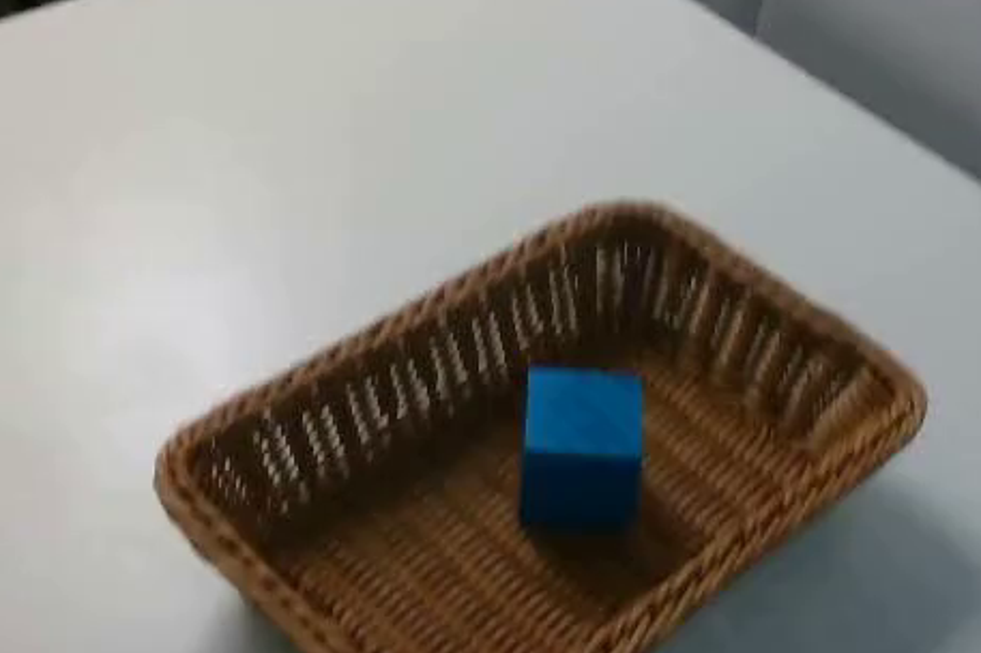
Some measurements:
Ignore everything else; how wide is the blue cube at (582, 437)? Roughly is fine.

about 5 cm

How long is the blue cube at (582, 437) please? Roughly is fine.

about 7 cm

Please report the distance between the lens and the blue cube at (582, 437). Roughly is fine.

about 54 cm

